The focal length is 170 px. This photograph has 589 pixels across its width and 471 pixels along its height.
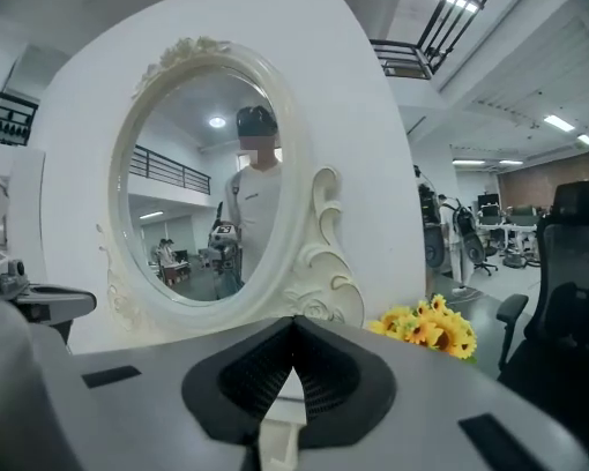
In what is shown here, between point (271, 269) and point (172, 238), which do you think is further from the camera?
point (172, 238)

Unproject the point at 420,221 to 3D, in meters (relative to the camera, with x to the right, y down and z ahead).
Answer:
(0.252, -0.028, 0.304)

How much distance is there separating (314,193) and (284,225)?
69mm

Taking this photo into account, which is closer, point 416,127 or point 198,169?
point 198,169

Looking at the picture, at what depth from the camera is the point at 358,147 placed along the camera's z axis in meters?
0.296

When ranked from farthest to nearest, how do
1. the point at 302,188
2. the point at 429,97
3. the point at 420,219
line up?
the point at 429,97 → the point at 420,219 → the point at 302,188

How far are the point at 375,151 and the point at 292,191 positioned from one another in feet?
0.606

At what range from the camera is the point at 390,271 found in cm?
30.9

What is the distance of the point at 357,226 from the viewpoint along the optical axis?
307mm

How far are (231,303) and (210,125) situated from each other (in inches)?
14.44

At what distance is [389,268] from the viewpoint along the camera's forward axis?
1.013ft

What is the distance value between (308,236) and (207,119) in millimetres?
338

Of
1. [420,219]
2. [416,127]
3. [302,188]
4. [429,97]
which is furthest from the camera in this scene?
[416,127]

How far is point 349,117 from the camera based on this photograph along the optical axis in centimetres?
29.3

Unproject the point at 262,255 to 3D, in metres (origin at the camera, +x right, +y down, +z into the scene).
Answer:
(-0.056, 0.036, 0.307)

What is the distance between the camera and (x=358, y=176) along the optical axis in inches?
11.78

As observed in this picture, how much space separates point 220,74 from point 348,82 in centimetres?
29.2

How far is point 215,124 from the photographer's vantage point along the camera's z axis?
0.318m

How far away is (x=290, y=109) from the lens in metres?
0.258

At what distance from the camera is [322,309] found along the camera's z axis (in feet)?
0.868

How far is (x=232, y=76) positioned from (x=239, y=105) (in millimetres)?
86

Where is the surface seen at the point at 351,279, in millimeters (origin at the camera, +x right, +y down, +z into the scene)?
(92, 72, 272)

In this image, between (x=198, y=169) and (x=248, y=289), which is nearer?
(x=248, y=289)
